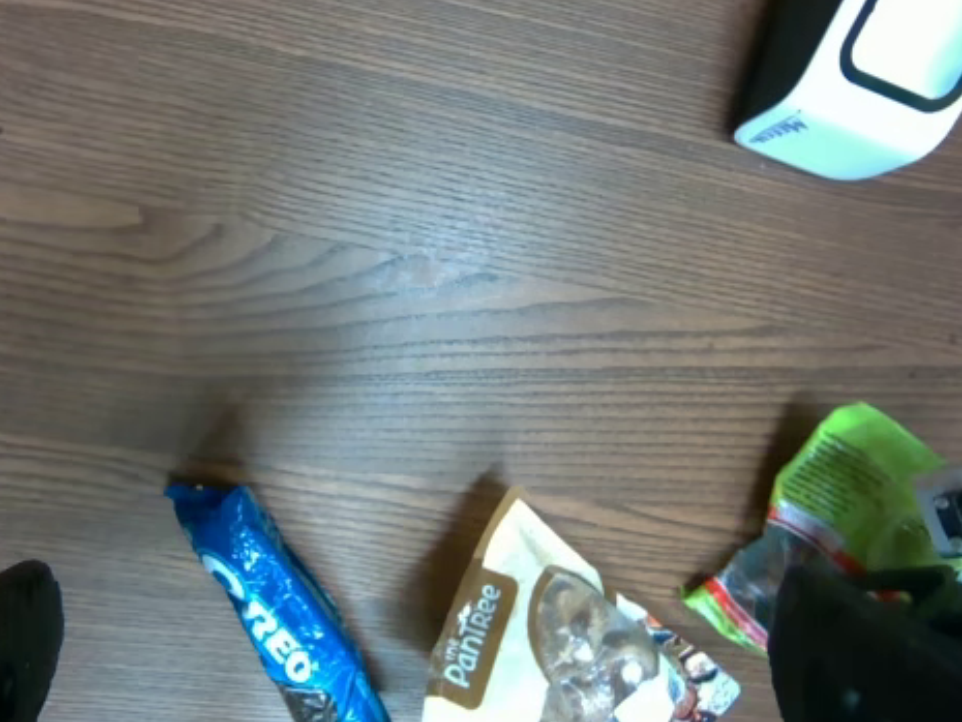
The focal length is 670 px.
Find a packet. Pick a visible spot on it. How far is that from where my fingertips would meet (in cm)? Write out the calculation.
Where the fingertips would meet: pixel (399, 602), depth ~ 9.5 cm
Packet: pixel (276, 596), depth ~ 32.7 cm
Ahead = object depth - fingertip depth = 32.7 - 9.5 = 23.2 cm
Right of the fingertips ~ -6.2 cm
Down from the fingertips ~ 8.0 cm
Distance = sqrt(ahead**2 + right**2 + down**2) = sqrt(23.2**2 + (-6.2)**2 + 8.0**2) = 25.3 cm
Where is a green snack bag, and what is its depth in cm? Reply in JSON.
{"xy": [843, 516], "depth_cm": 39.1}
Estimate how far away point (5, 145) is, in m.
0.323
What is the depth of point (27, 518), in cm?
34.5
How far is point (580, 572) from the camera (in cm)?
39.1
